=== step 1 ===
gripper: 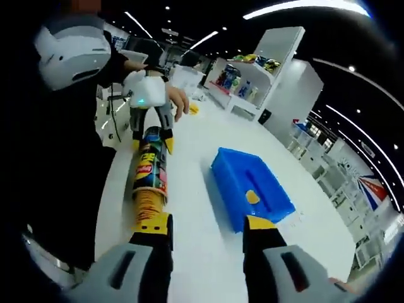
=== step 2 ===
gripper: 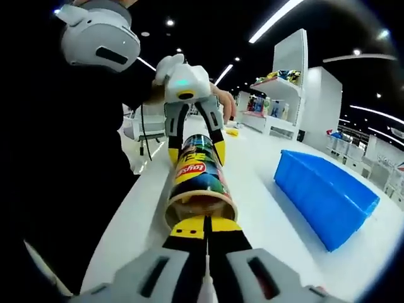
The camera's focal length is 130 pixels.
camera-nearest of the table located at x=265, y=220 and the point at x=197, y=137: the table located at x=265, y=220
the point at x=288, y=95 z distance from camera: 112.8 centimetres
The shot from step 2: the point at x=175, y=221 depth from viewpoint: 11.3 centimetres
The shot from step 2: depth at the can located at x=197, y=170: 13.2 centimetres
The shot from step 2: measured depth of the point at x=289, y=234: 13.1 centimetres
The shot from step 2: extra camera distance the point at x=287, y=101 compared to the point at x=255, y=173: 84.2 centimetres
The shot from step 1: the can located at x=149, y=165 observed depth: 22.6 centimetres
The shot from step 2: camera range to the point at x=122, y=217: 12.1 centimetres
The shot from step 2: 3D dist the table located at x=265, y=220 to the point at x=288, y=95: 141.1 centimetres
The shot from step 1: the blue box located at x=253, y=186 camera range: 41.2 centimetres
